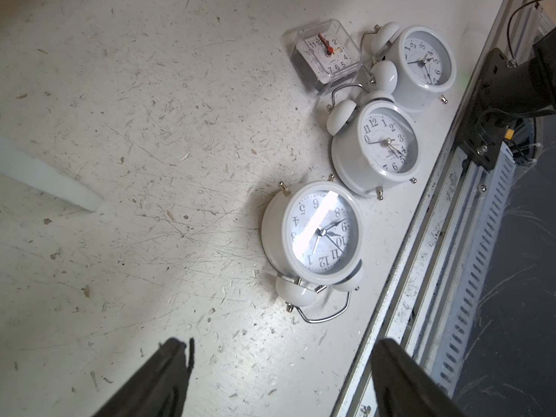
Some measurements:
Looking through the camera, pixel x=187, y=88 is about 9in away.
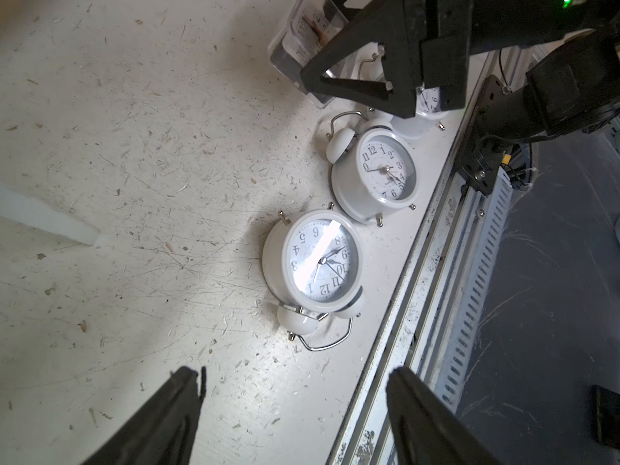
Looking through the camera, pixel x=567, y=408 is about 15in away.
